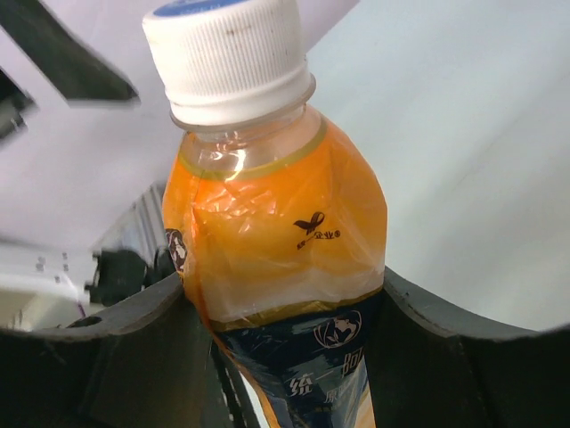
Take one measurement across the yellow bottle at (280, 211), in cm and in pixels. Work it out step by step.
Actual size ≈ 5.9 cm
Opposite edges: (165, 224), (384, 201)
Apparent size = √((384 − 165)² + (224 − 201)²) = 220 px
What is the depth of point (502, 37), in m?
0.48
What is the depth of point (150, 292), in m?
0.10
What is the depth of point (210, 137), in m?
0.08
